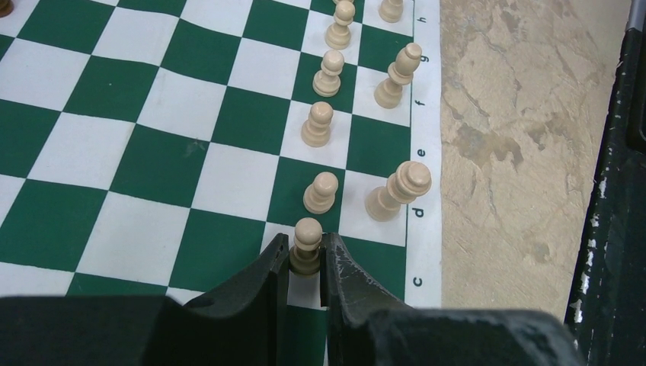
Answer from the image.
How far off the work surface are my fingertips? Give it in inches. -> 0.7
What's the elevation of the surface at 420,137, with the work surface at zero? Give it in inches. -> 0.0
